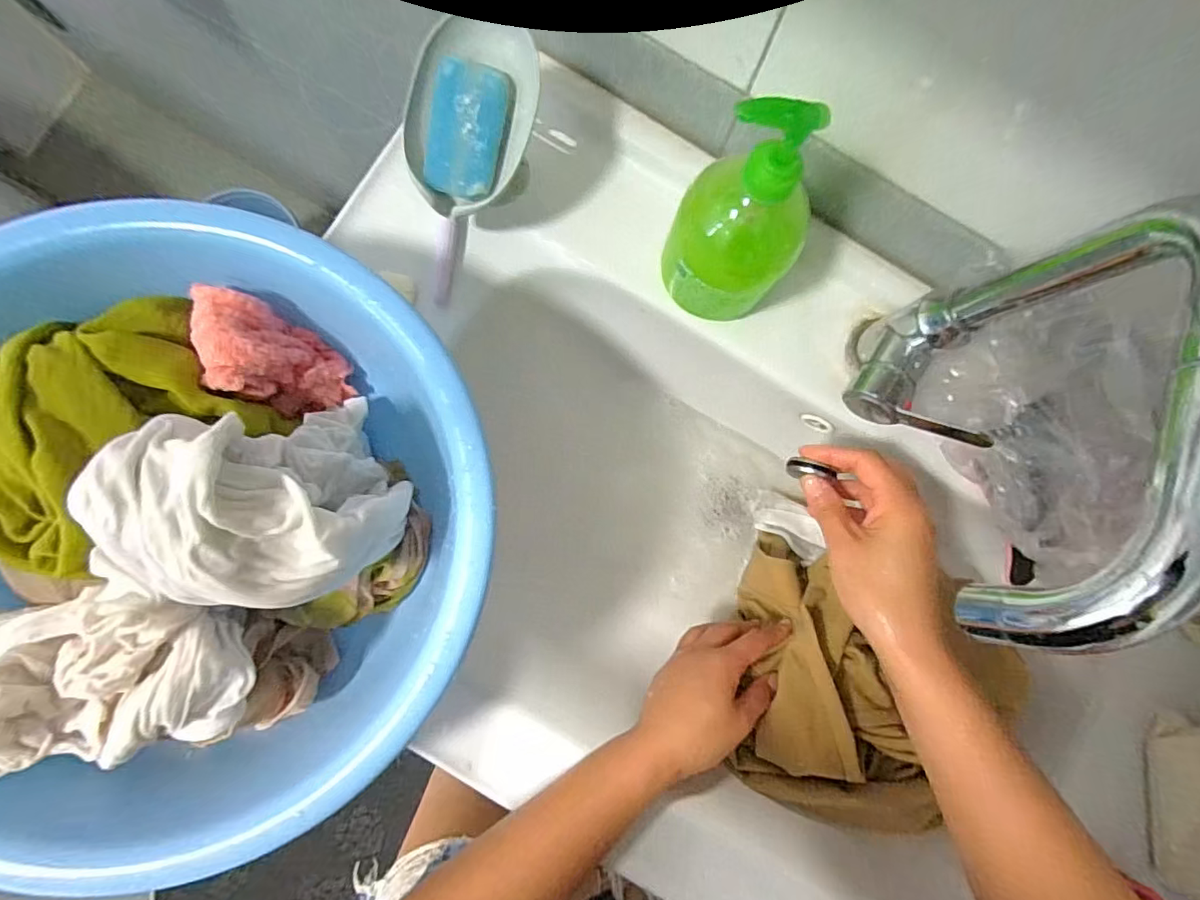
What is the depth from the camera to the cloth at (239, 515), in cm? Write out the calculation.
Edges: (72, 519), (414, 489)
True size across the line of sight: about 18.6 cm
Size in pixels = sqrt((414 - 72)^2 + (519 - 489)^2) = 343 px
Focal length: about 520 px
Distance = focal length * true size / size in pixels = 520 * 18.6 / 343 = 28.2 cm
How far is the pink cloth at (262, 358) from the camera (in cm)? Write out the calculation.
Edges: (189, 333), (357, 394)
True size across the line of sight: about 11.2 cm
Size in pixels = sqrt((357 - 189)^2 + (394 - 333)^2) = 179 px
Distance = focal length * true size / size in pixels = 520 * 11.2 / 179 = 32.5 cm
